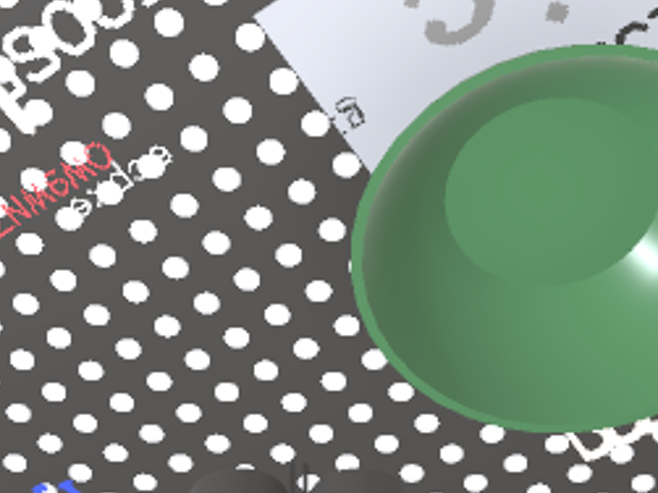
Query: Judging from the image, how far is the bowl at (580, 237) from the point at (601, 473), in cm? Tell me briefly.
Result: I get 9.6 cm.
Query: Checking: how far is the bowl at (580, 237) from my camera right now, in cm? Tell me briefly.
Result: Its depth is about 29.2 cm.
Query: How far is the point at (245, 229) to the point at (137, 350), in cm? Tell me briefly.
Result: It comes to 5.7 cm.
Query: distance camera the point at (557, 378)
I need it in cm. Tell me briefly.
Result: It's about 29.4 cm away.
Query: Which is nearer in depth, the point at (520, 153) or the point at (601, 473)? Tell me briefly.
Result: The nearer one is the point at (520, 153).
